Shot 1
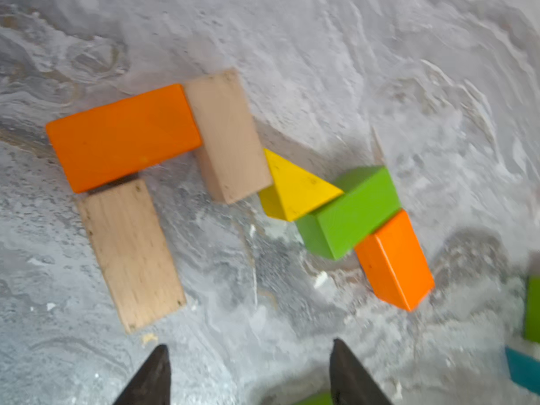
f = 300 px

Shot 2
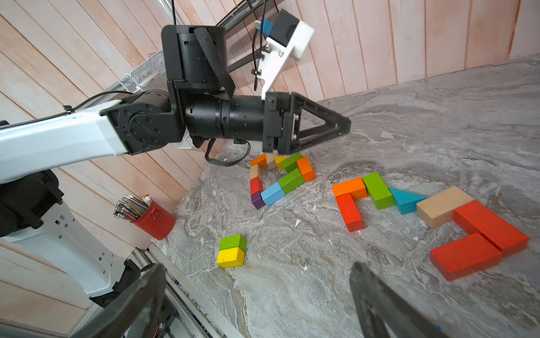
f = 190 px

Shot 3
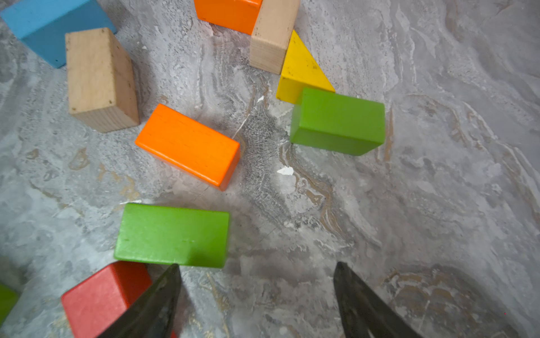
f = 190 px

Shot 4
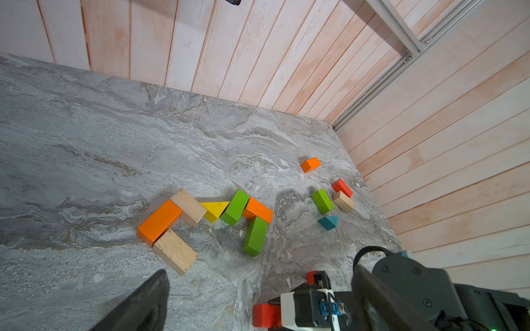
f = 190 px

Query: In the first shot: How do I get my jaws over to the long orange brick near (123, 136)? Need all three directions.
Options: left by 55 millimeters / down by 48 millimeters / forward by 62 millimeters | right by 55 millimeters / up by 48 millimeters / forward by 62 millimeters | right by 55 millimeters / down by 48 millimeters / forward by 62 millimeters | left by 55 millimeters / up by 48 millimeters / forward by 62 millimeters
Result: left by 55 millimeters / up by 48 millimeters / forward by 62 millimeters
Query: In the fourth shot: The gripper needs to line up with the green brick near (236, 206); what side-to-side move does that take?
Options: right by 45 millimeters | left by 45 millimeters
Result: left by 45 millimeters
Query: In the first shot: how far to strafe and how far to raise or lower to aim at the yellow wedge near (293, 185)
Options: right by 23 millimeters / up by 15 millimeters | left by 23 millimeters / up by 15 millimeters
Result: right by 23 millimeters / up by 15 millimeters
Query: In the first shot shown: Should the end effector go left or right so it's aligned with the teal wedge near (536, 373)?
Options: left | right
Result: right
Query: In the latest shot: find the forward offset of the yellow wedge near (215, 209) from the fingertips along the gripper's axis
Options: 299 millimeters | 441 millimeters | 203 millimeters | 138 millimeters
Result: 203 millimeters
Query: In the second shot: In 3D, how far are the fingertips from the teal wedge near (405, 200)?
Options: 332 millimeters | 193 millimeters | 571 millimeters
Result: 332 millimeters
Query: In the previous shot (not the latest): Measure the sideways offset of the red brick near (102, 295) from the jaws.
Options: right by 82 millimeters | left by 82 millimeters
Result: left by 82 millimeters
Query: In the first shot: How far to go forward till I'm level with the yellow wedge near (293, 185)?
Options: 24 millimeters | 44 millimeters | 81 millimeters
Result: 81 millimeters
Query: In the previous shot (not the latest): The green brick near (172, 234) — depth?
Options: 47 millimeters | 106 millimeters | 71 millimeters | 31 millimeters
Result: 106 millimeters
